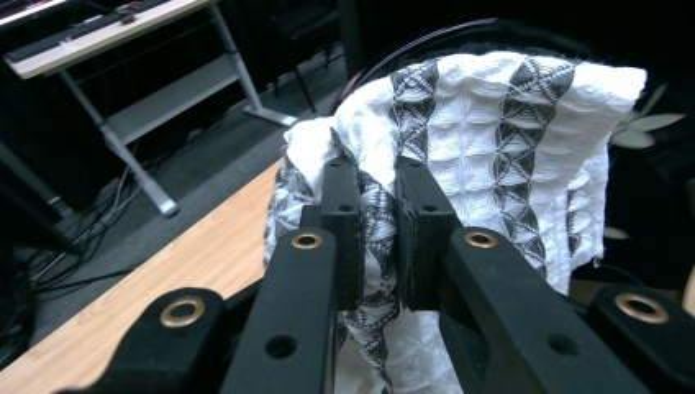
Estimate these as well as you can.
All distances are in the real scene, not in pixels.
What distance separates the spot at pixel (97,227) from the spot at pixel (66,240)?
=> 1.2 feet
What distance separates the spot at pixel (254,263) from the spot at pixel (174,92)?
=> 5.5 feet
What distance separates the spot at pixel (197,35) from the spot at pixel (18,366)?
=> 6.0 feet
Less than 11 feet from the camera: is that where the spot at pixel (174,92) is? (yes/no)
=> yes
